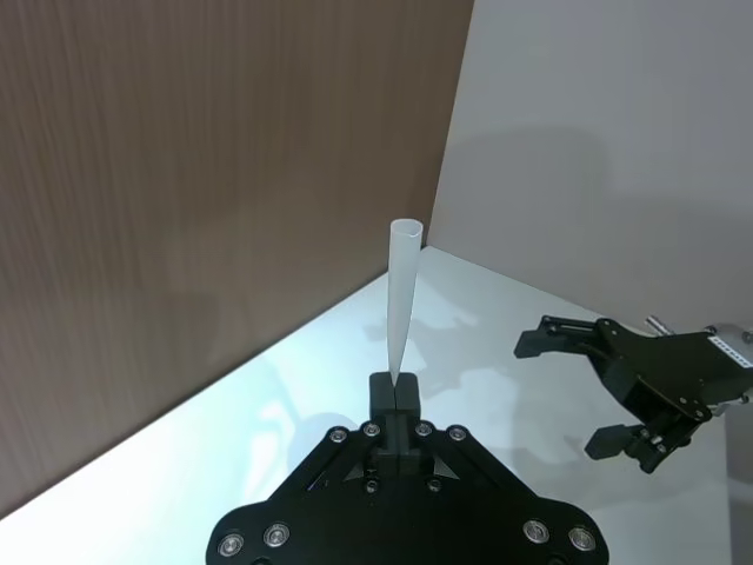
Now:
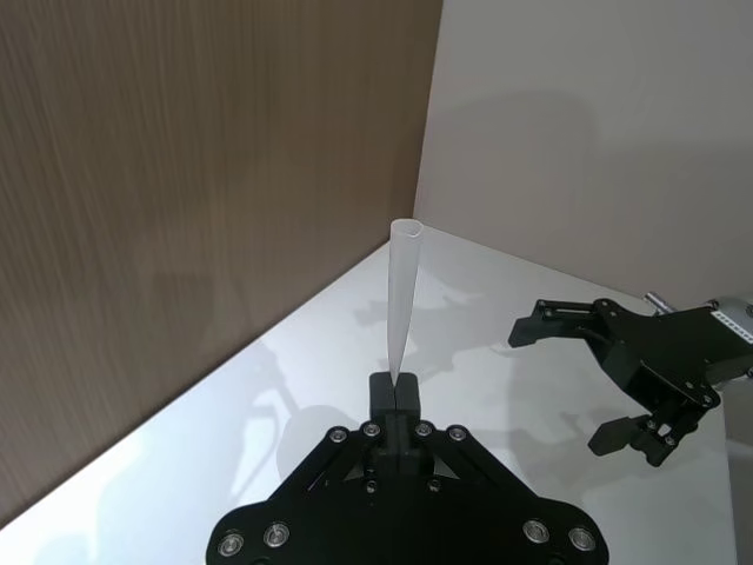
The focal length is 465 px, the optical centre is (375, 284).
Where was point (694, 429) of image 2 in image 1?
[687, 442]
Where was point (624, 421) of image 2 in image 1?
[619, 428]
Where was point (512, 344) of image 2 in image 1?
[517, 355]
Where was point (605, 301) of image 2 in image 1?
[607, 321]
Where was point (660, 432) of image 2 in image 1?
[653, 441]
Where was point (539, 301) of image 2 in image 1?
[544, 317]
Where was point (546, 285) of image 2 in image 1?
[555, 313]
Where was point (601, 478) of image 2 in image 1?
[602, 501]
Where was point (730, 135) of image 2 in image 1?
[737, 176]
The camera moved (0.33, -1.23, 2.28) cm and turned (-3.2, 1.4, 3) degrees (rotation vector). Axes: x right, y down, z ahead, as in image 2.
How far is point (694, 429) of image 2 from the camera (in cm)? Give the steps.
Match in image 1: (687, 442)
Lens distortion: small
Without the rotation = (687, 442) rotated by (3.2, -1.4, -3) degrees = (673, 396)
Disparity in y = 396 - 429 = -33 px
Pixels from centre = 396 - 284 = 112 px
Depth = (focal length · move down - pixels from centre · move ahead) / disparity = (465 · (-1.23) - 112 · 2.28) / (-33) = (-571.95 - 255.36) / (-33) = -827.31 / (-33) = 25.1 cm
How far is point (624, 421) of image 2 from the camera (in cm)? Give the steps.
Match in image 1: (619, 428)
Lens distortion: small
Without the rotation = (619, 428) rotated by (3.2, -1.4, -3) degrees = (608, 386)
Disparity in y = 386 - 421 = -35 px
Pixels from centre = 386 - 284 = 102 px
Depth = (focal length · move down - pixels from centre · move ahead) / disparity = (465 · (-1.23) - 102 · 2.28) / (-35) = (-571.95 - 232.56) / (-35) = -804.51 / (-35) = 23.0 cm
